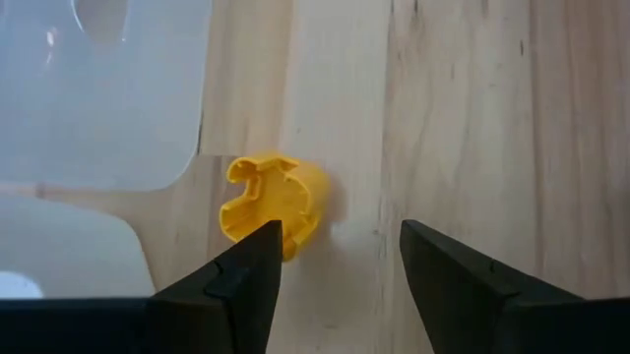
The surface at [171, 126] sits 5.9 inches from the camera.
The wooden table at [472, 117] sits 4.7 inches from the camera.
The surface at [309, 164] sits 5.0 inches from the camera.
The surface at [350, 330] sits 4.7 inches from the camera.
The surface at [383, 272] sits 4.7 inches from the camera.
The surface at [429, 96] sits 5.0 inches from the camera.
